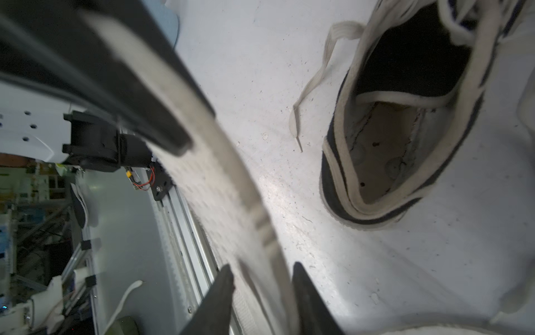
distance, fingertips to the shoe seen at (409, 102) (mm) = 139
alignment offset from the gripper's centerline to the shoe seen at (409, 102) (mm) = right 100 / up 68
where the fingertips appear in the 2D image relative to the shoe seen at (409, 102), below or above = below
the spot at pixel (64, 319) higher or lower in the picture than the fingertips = lower
